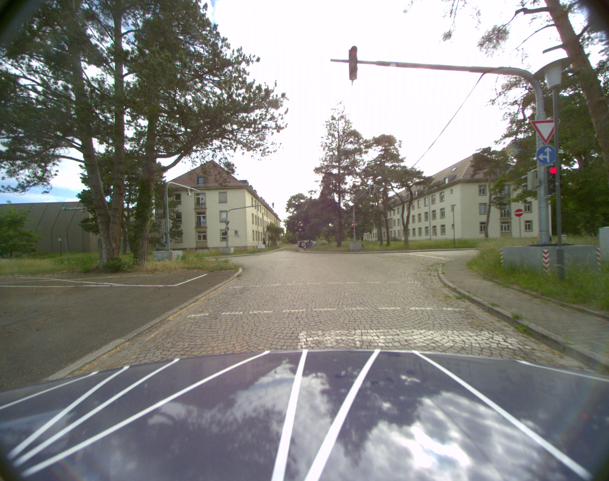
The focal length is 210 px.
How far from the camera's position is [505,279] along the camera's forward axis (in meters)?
6.64

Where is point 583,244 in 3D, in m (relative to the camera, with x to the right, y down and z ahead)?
(10.83, 0.07, 8.32)

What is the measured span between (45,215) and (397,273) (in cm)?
5949

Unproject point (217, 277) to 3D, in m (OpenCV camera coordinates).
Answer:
(-4.24, 1.65, 10.29)

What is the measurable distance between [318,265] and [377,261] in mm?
5015

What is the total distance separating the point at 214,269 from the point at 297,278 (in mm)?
5178

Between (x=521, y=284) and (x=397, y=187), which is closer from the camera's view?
(x=521, y=284)

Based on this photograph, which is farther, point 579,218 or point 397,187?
point 397,187

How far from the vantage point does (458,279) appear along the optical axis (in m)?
8.26

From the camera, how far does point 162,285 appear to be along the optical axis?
871 cm

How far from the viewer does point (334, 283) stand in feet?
26.6

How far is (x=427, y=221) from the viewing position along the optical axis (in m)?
51.1

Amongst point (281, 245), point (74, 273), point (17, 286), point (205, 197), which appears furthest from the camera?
point (281, 245)

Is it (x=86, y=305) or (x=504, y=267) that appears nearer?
(x=86, y=305)

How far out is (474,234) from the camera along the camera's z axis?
40.0 m

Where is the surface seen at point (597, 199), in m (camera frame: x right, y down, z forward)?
(22.38, -3.29, 16.42)

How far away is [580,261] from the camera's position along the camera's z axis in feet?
19.0

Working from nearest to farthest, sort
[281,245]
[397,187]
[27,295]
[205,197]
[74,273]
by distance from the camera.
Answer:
1. [27,295]
2. [74,273]
3. [397,187]
4. [205,197]
5. [281,245]

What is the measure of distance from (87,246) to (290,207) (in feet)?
127

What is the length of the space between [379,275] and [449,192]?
43.6 meters

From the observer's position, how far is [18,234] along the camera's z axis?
26262 mm

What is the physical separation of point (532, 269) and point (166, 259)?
18979mm

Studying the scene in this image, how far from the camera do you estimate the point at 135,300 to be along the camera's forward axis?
21.2 ft
